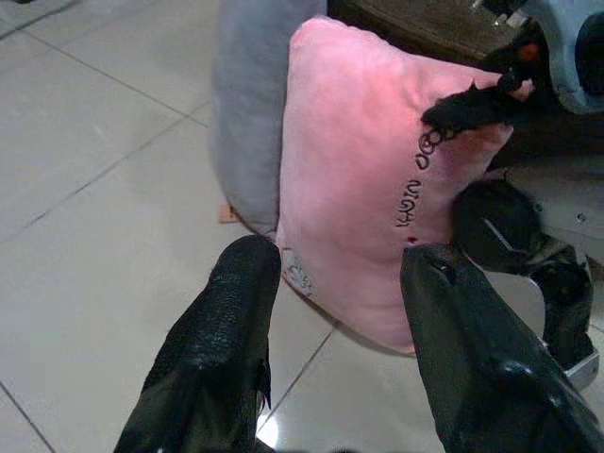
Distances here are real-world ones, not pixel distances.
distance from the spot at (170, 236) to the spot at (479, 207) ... 551 mm.
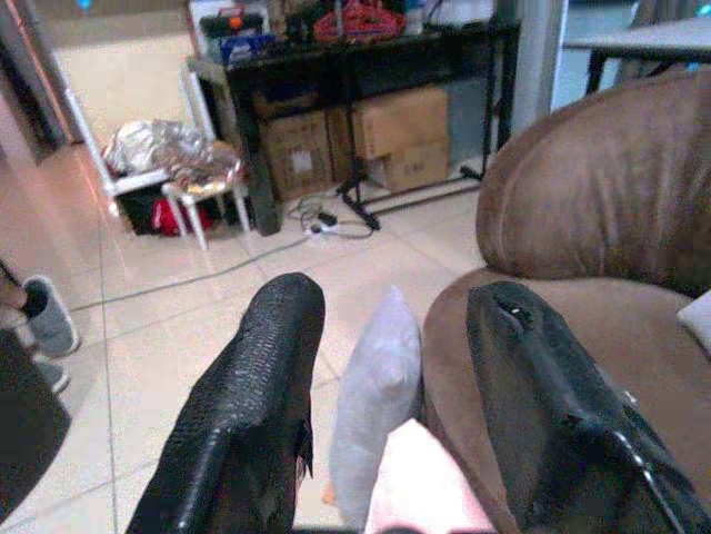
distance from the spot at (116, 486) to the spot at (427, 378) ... 815 mm.
